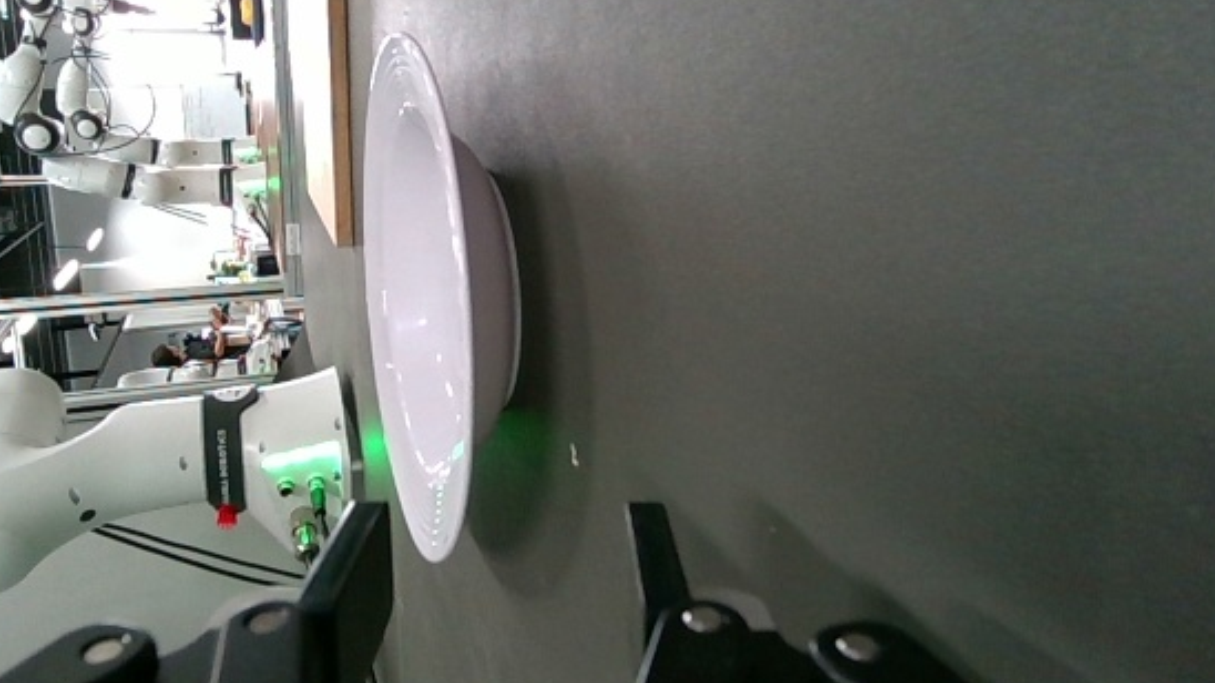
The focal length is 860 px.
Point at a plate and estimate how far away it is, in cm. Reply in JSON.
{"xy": [431, 322], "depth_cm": 41.1}
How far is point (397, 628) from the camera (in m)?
0.664
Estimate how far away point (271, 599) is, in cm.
12.6
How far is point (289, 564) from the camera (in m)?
0.981
